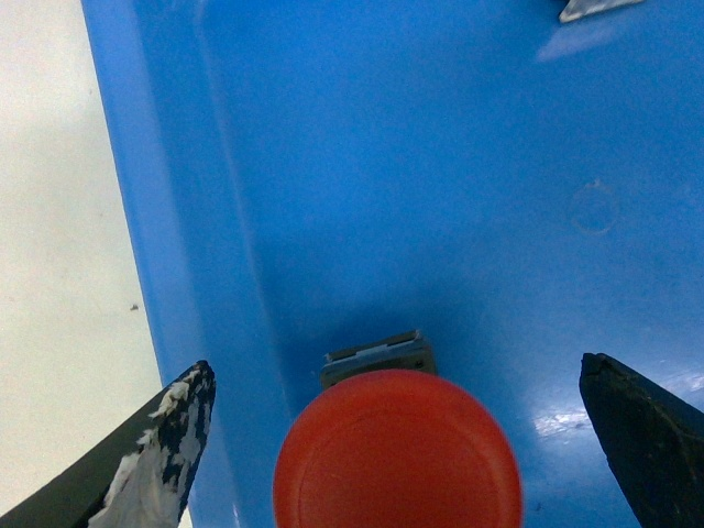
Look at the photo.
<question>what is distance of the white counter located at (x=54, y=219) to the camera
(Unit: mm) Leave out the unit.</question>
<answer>153</answer>
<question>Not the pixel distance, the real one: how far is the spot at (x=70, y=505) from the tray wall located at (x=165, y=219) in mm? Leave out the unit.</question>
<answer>81</answer>
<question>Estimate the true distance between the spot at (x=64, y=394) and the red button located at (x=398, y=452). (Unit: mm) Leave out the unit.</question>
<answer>131</answer>
